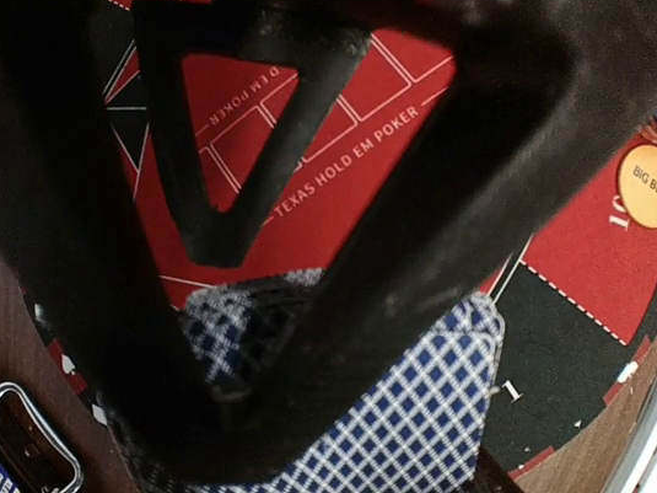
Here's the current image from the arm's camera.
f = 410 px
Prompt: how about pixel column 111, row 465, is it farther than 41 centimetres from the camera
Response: Nope.

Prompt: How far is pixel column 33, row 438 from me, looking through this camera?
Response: 25.6 centimetres.

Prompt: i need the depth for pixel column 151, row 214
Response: 23.3 centimetres.

